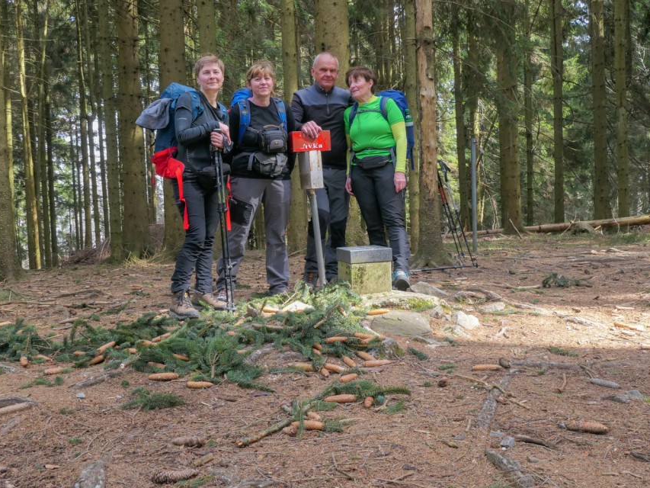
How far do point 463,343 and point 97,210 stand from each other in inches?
784

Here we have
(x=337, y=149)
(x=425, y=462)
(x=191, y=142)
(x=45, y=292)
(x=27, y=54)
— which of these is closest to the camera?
(x=425, y=462)

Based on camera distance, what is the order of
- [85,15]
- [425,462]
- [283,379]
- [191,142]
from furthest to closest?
[85,15] → [191,142] → [283,379] → [425,462]

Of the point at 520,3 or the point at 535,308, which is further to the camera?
the point at 520,3

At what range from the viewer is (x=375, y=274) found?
5606 mm

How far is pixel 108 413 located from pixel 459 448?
1.98 metres

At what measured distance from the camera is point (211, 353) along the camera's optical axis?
4.06m

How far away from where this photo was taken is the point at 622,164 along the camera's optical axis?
13754 millimetres

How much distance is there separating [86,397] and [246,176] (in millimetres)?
2583

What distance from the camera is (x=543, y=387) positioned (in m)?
3.72

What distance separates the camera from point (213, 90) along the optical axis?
208 inches

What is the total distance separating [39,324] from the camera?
572 centimetres

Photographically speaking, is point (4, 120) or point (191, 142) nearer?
point (191, 142)

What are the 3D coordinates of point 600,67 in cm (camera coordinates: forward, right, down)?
(1472, 676, -432)

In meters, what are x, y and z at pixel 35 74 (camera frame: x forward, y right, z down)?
(18.03, -8.77, -5.13)

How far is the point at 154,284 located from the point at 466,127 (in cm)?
993

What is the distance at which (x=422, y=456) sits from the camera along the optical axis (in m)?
2.78

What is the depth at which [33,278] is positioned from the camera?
9378mm

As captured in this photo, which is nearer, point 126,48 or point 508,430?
point 508,430

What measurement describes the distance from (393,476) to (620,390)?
1810 millimetres

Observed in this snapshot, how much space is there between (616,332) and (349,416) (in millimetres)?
2940

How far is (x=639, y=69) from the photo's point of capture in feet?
64.1

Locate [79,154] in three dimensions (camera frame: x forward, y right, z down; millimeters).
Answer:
(31657, -13035, -4756)
